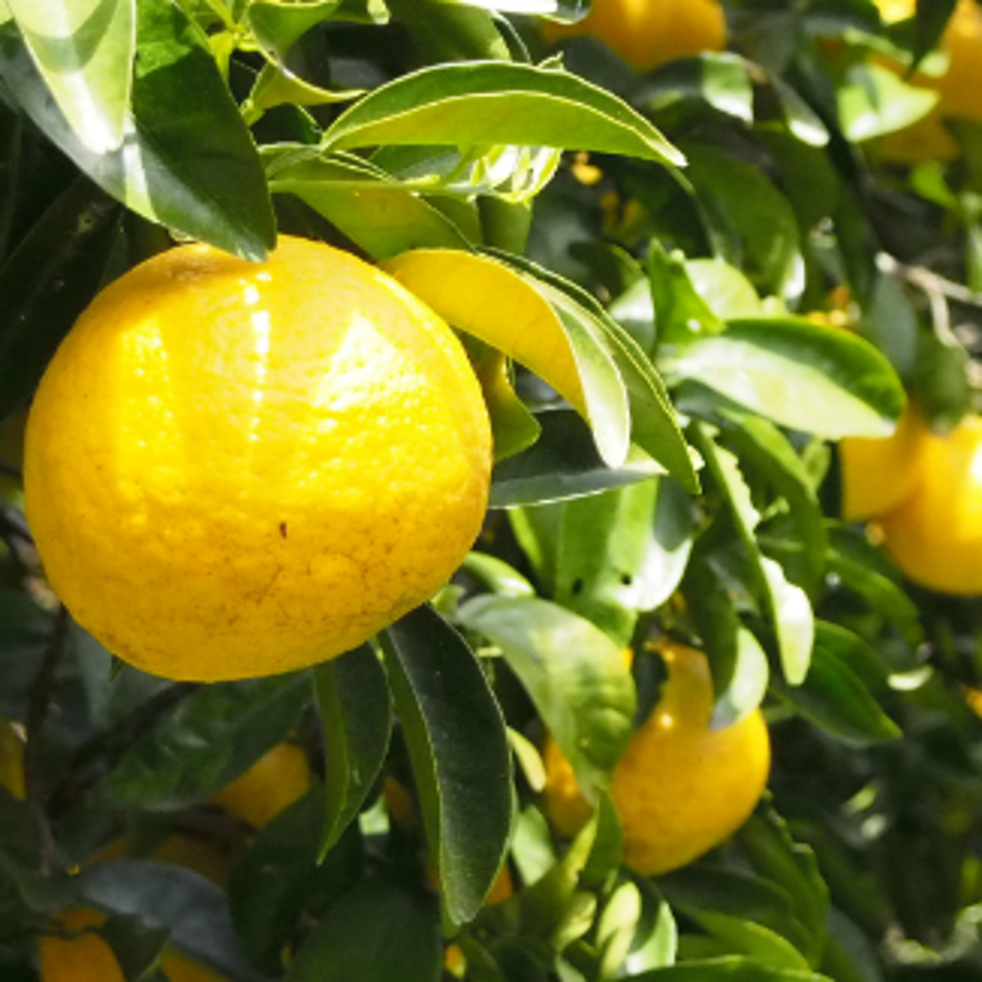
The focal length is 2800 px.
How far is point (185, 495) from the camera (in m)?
0.48
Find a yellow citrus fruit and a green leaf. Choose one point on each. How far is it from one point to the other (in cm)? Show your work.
Yellow citrus fruit: pixel (251, 462), depth ≈ 48.0 cm
Green leaf: pixel (501, 112), depth ≈ 49.0 cm
Gap in the image plane ≈ 7.3 cm
Depth gap = 49.0 - 48.0 = 1.0 cm
Straight-line distance = sqrt(gap in the image plane^2 + depth gap^2) = sqrt(7.3^2 + 1.0^2) = 7.4 cm
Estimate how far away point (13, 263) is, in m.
0.52
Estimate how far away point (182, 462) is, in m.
0.48
